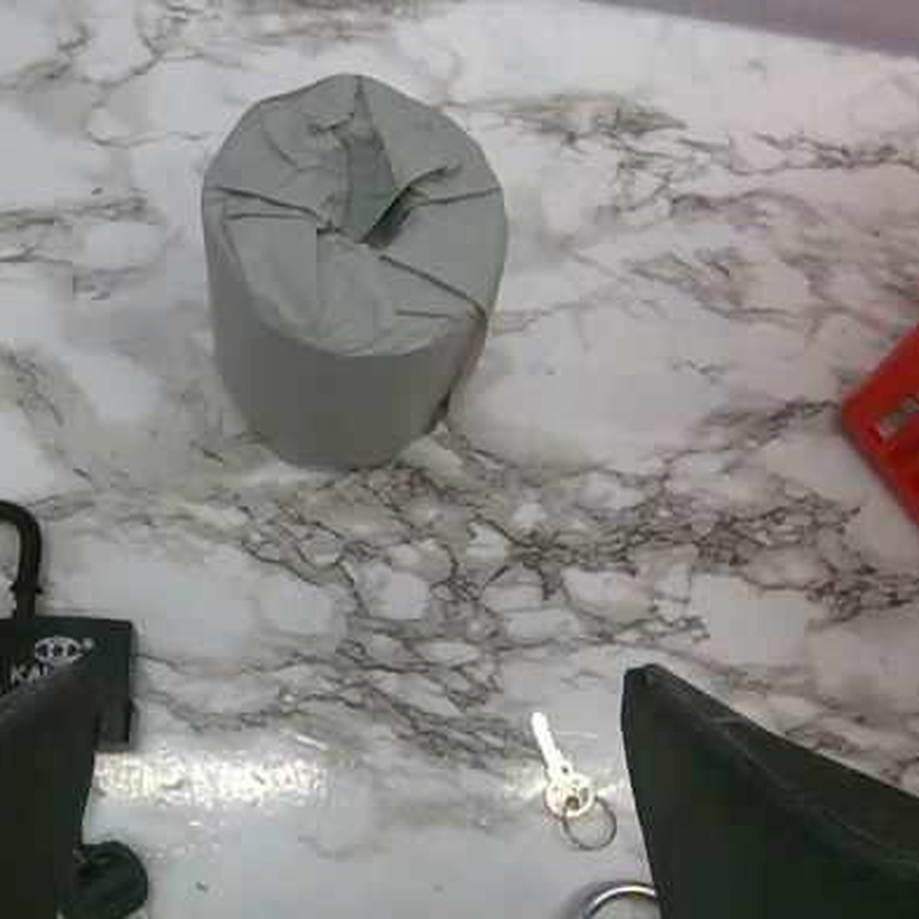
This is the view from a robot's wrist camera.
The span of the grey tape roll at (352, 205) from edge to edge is 10 cm.
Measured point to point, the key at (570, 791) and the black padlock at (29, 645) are 22 cm apart.
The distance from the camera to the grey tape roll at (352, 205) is 31 cm.
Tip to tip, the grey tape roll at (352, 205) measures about 15 cm.
